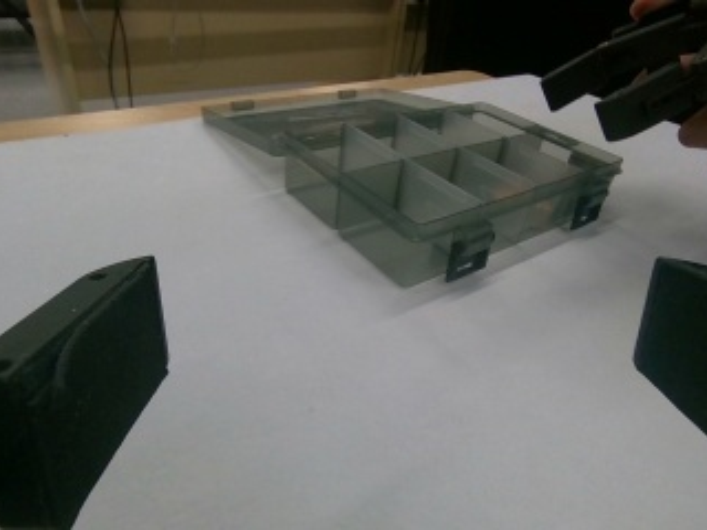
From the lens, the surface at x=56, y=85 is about 155.0 cm away.
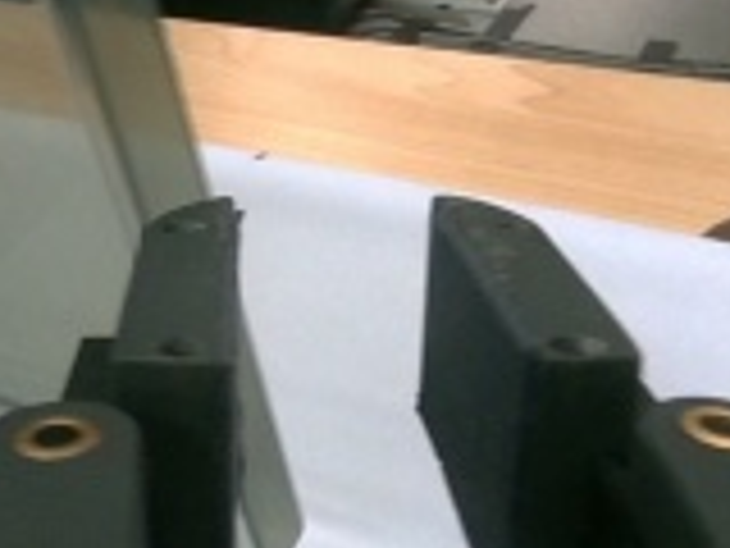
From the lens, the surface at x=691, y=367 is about 23.1 cm away.
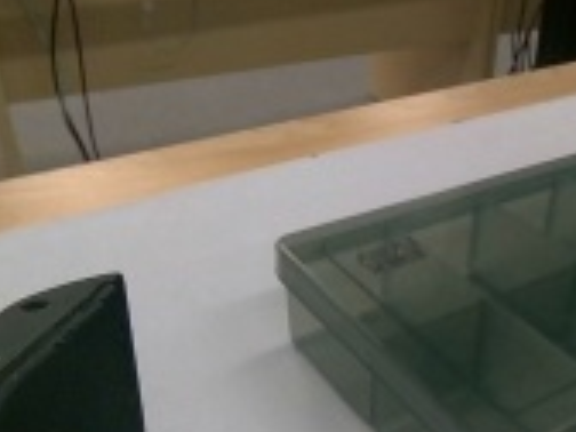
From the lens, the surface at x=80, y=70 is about 154.4 cm away.
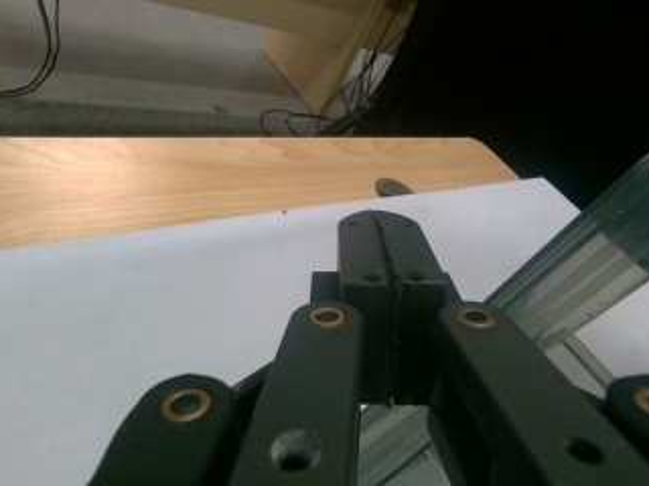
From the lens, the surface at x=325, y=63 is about 178.7 cm away.
